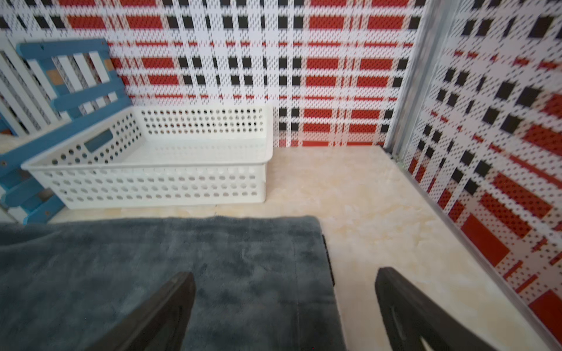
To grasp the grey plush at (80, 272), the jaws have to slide left.
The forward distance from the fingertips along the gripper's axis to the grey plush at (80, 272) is 9.3 centimetres.
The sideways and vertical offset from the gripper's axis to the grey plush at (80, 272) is 23.6 centimetres left and 11.1 centimetres down.
